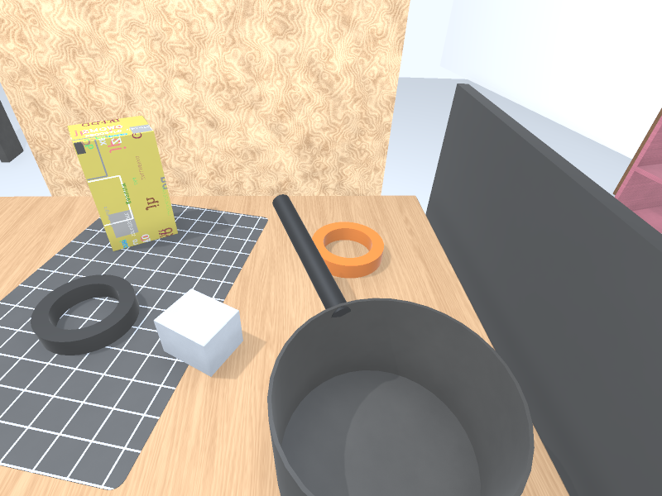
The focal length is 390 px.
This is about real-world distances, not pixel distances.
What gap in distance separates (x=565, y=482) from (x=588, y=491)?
3.4 centimetres

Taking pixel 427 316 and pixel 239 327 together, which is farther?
pixel 239 327

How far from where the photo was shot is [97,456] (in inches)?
14.13

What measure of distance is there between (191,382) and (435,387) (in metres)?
0.265

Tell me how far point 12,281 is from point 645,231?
2.394 feet

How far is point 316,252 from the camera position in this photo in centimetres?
41.2

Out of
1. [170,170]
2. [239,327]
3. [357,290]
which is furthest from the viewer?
[170,170]

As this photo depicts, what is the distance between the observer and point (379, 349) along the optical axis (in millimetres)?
421

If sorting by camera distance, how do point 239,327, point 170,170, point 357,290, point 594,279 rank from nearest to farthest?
point 594,279, point 239,327, point 357,290, point 170,170

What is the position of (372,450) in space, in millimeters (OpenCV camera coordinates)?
(40, 195, 373)

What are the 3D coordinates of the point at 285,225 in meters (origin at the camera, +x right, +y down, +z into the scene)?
(-0.051, -0.026, 0.442)

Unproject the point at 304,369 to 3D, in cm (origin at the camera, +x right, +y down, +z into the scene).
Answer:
(-2.7, 12.1, 38.3)

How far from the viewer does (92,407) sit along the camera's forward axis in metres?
0.396

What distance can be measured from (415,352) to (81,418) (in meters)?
0.344

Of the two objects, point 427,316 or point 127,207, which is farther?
point 127,207

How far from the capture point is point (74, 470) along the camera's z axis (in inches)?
13.73

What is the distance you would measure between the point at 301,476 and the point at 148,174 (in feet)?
1.445

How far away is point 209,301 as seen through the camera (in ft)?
1.459

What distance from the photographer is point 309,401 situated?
410mm

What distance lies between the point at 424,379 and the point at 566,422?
15.1 cm

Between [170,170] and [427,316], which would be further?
[170,170]

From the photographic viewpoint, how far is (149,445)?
37.0cm

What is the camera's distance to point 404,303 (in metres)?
0.377
